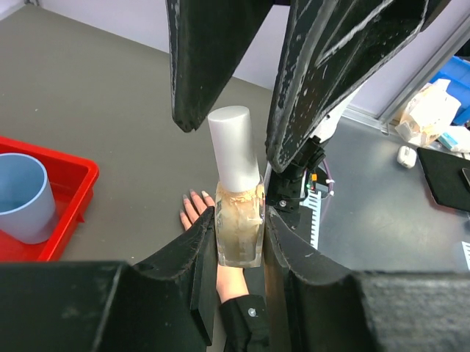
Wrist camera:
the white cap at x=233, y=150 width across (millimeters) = 14
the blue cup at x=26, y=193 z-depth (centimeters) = 41.7
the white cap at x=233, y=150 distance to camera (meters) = 0.103
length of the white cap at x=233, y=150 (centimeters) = 3.2
